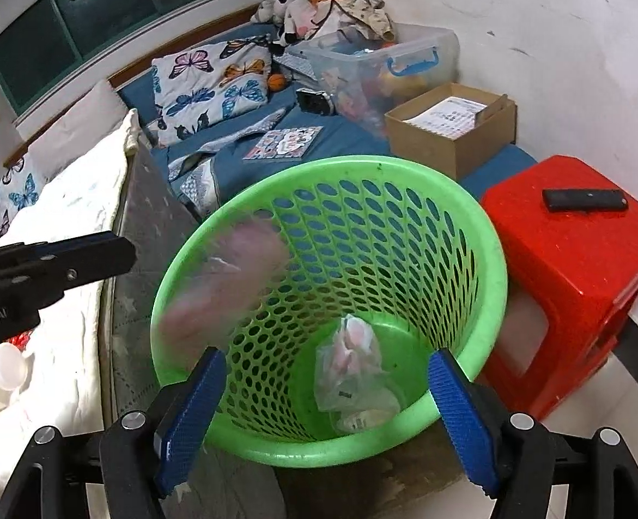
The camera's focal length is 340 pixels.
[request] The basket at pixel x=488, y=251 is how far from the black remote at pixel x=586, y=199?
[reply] 370 mm
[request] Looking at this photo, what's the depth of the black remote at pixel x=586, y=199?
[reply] 393 mm
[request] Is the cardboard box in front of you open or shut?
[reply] The cardboard box is open.
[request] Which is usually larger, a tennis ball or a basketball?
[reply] A basketball
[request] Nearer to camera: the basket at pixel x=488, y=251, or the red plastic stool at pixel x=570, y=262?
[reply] The basket
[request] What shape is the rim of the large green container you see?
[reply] Its rim is round.
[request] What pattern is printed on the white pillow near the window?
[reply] Colourful butterflies
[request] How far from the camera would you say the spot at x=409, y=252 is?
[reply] 345 mm
